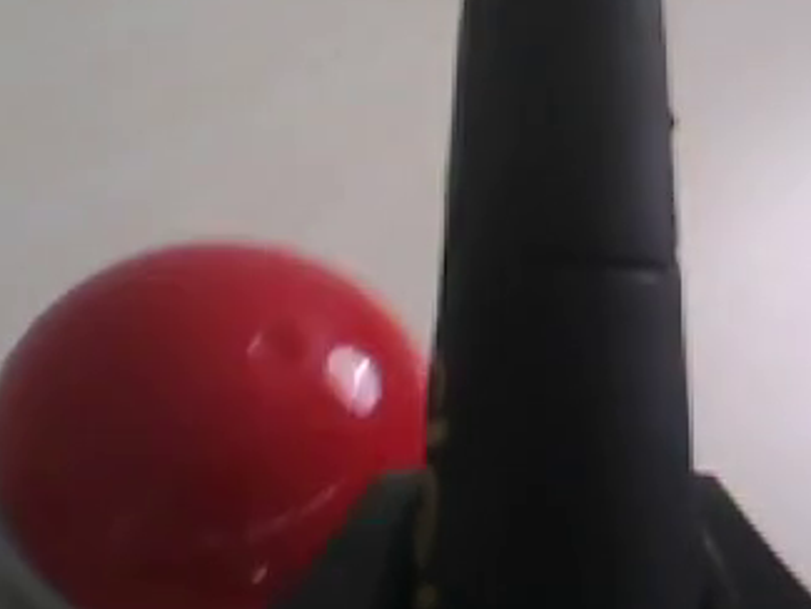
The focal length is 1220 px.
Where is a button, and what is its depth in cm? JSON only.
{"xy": [200, 438], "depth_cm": 21.5}
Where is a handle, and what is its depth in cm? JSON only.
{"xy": [560, 238], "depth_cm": 8.8}
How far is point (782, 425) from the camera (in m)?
0.362
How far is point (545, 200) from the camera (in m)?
0.089
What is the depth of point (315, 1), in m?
0.384
